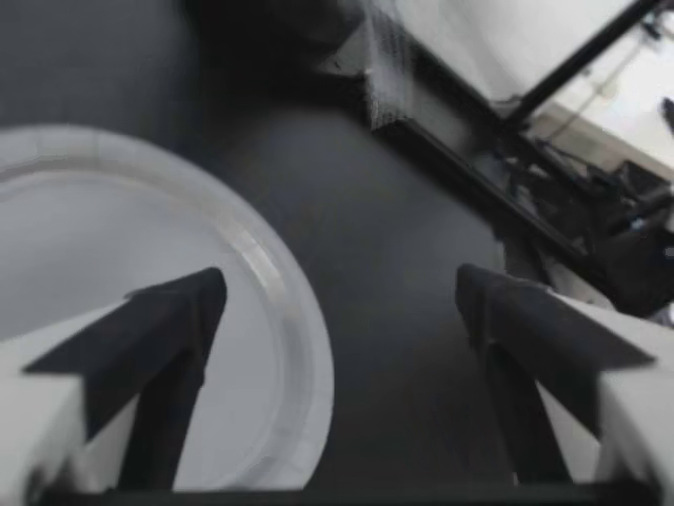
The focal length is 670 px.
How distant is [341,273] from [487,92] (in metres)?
0.476

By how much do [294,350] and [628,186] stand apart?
646 millimetres

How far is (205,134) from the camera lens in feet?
1.662

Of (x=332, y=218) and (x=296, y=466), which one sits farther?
(x=332, y=218)

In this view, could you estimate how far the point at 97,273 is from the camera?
1.246 ft

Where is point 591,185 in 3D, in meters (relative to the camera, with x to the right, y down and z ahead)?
(0.322, -0.089, 0.927)

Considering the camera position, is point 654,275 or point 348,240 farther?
point 654,275

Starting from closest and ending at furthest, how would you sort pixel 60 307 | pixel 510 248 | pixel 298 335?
pixel 60 307, pixel 298 335, pixel 510 248

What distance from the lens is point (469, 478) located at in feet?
1.590

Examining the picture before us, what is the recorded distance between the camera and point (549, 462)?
99 mm

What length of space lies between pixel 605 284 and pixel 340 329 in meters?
0.462

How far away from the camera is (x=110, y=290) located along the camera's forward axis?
0.379 metres

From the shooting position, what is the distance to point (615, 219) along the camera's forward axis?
86.0cm

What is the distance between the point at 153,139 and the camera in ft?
1.533

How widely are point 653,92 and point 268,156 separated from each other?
4.416 feet

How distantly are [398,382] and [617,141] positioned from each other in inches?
33.57

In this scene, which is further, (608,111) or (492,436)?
(608,111)

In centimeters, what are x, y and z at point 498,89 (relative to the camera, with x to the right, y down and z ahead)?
(18.9, -21.6, 90.2)

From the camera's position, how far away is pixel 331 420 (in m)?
0.434

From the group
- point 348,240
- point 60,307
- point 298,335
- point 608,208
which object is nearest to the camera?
point 60,307

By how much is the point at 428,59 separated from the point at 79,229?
55.0 cm

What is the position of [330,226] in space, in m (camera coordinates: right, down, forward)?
(-0.023, -0.019, 0.543)

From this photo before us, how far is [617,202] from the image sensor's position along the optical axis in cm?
88.1
